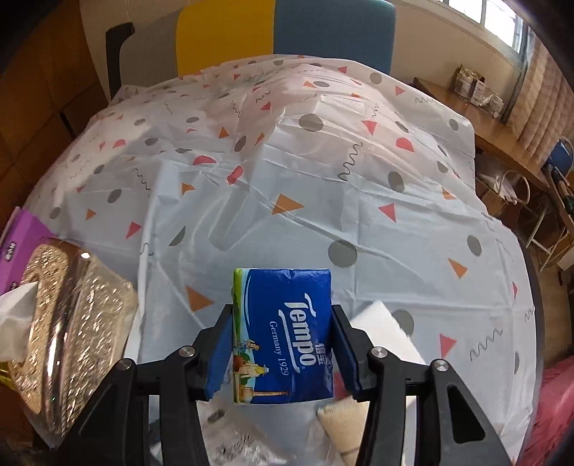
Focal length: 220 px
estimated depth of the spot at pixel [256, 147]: 24.7 cm
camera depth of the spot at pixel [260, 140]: 25.1 cm
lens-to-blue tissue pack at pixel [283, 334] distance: 9.7 cm
